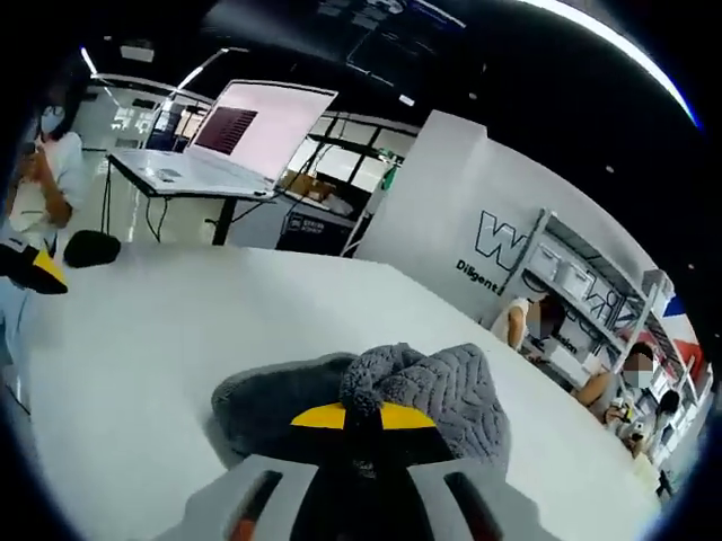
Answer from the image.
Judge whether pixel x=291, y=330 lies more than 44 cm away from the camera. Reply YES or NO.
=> NO.
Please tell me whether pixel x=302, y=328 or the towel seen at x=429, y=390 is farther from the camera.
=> pixel x=302, y=328
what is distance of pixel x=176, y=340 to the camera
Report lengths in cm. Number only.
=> 18.1
